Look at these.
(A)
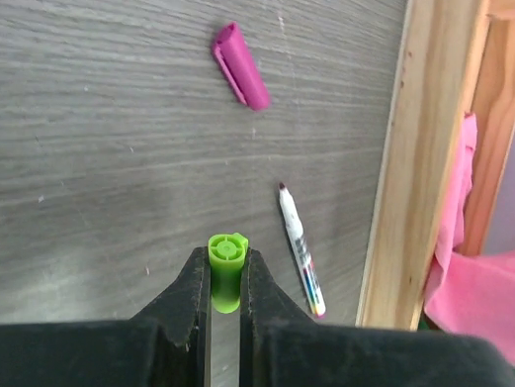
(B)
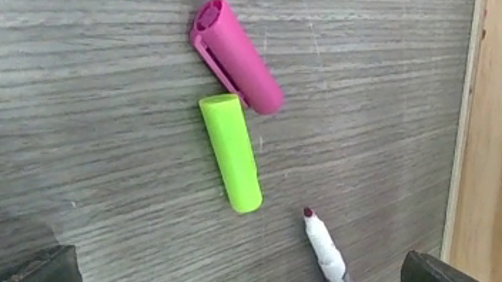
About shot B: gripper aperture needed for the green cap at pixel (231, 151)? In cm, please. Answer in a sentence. The physical width of the green cap at pixel (231, 151) comes out to 1.2 cm.
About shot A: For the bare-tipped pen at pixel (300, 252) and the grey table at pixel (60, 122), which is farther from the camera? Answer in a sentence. Of the bare-tipped pen at pixel (300, 252) and the grey table at pixel (60, 122), the more remote from the camera is the bare-tipped pen.
